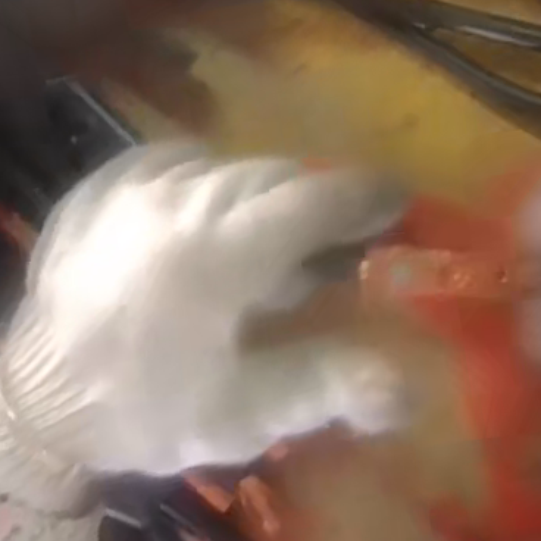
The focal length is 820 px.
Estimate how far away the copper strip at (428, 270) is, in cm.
26.0
